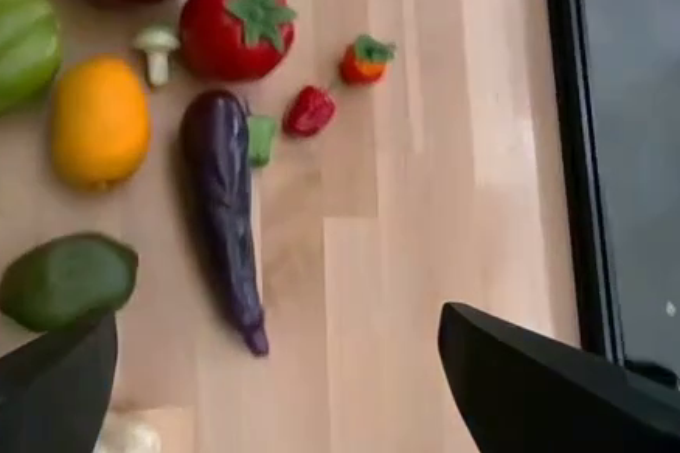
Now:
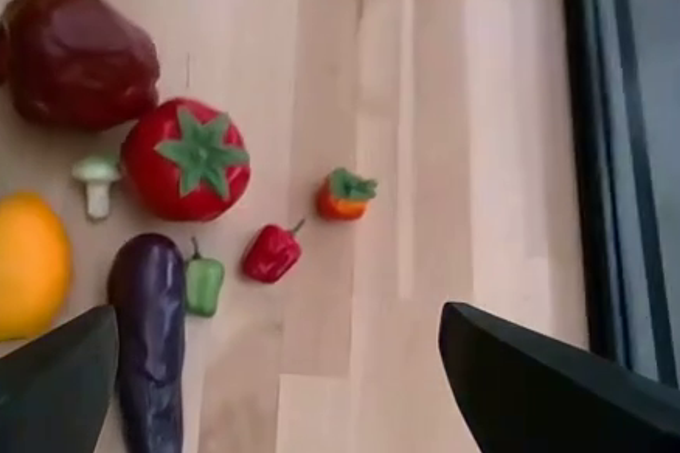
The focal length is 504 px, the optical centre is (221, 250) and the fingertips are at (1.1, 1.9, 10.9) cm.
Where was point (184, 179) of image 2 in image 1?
[246, 34]
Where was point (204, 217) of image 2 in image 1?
[259, 74]
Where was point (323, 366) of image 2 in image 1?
[357, 209]
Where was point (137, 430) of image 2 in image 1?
[220, 254]
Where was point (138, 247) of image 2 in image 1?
[206, 101]
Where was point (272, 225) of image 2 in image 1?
[310, 86]
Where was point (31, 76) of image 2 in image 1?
out of view
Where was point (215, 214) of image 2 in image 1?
[268, 71]
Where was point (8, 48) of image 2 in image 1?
out of view
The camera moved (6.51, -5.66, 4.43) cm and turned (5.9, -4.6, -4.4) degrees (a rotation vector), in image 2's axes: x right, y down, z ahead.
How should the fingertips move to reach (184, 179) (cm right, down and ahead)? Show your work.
Same point in image 1: (246, 34)
Lens distortion: small
Corrected for the turn = (246, 34) rotated by (-5.9, 4.6, 4.4) degrees = (299, 95)
Parallax in x = 299 - 184 = 115 px
Pixels from centre = 299 - 221 = 78 px
Depth = (focal length * move right - pixels from centre * move ahead) / parallax = (504 * 6.51 - 78 * 4.43) / 115 = (3281.04 - 345.54) / 115 = 2935.5 / 115 = 25.5 cm
Right of the camera = (x - centre x) * depth / focal length = (184 - 221) * 25.5 / 504 = -1.9 cm
Down from the camera = (y - centre y) * depth / focal length = (179 - 250) * 25.5 / 504 = -3.6 cm
From the fingertips = (right, down, depth) - fingertips = (-1.9, -3.6, 25.5) - (1.1, 1.9, 10.9) = (-3.0, -5.5, 14.6) cm
Would the fingertips close on that exact spot? no
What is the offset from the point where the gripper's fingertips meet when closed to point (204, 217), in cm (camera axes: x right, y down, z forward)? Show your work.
Same point in image 1: (259, 74)
Lens distortion: small
Corrected for the turn = (259, 74) rotated by (-5.9, 4.6, 4.4) degrees = (310, 134)
Parallax in x = 310 - 204 = 106 px
Pixels from centre = 310 - 221 = 89 px
Depth = (focal length * move right - pixels from centre * move ahead) / parallax = (504 * 6.51 - 89 * 4.43) / 106 = (3281.04 - 394.27) / 106 = 2886.77 / 106 = 27.2 cm
Right of the camera = (x - centre x) * depth / focal length = (204 - 221) * 27.2 / 504 = -0.9 cm
Down from the camera = (y - centre y) * depth / focal length = (217 - 250) * 27.2 / 504 = -1.8 cm
From the fingertips = (right, down, depth) - fingertips = (-0.9, -1.8, 27.2) - (1.1, 1.9, 10.9) = (-2.0, -3.7, 16.3) cm
Would the fingertips close on that exact spot? no
